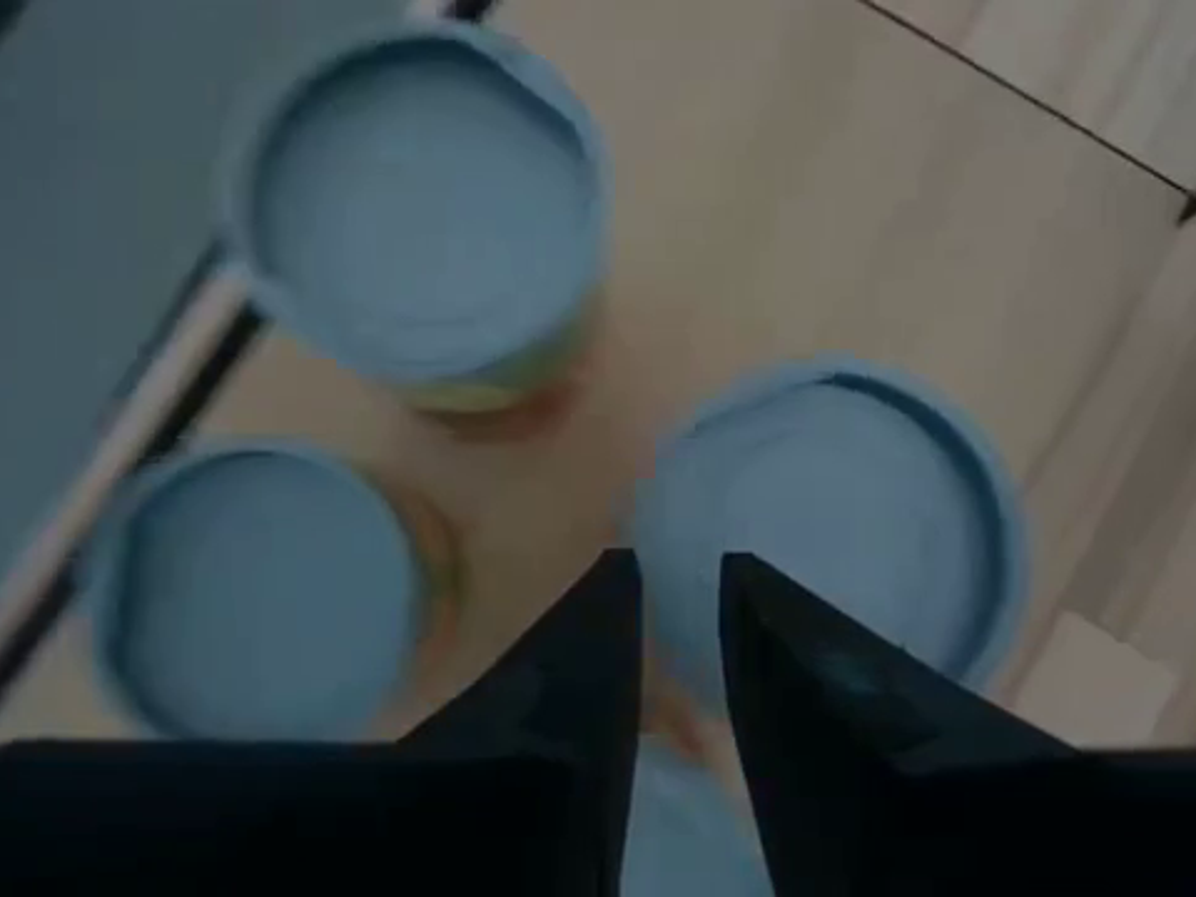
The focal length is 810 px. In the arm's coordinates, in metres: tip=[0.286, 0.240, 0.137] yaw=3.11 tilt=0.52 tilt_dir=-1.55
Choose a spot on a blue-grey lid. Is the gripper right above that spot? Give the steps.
Blue-grey lid: pixel (252, 574)
Going straight down, the gripper lands at: (691, 597)
Gap right in the picture ≈ -0.085 m
Gap up in the picture ≈ 0.005 m
Picture right, in the arm's axes = (cos(yaw), sin(yaw)) = (cos(3.11), sin(3.11)) = (-1.000, 0.032)
Picture up, in the arm's axes = (-sin(yaw), cos(yaw)) = (-0.032, -1.000)
Move = gap right · picture right + gap up · picture up = -0.085 · (-1.000, 0.032) + 0.005 · (-0.032, -1.000) = (0.085, -0.008) m
Goal = tip + move = (0.286, 0.240) + (0.085, -0.008) = (0.371, 0.232) m
Distance to move = √(0.085² + (-0.008)²) = 0.085 m
Lined up (within 0.02 m)? 0.085 ≥ 0.02, so no
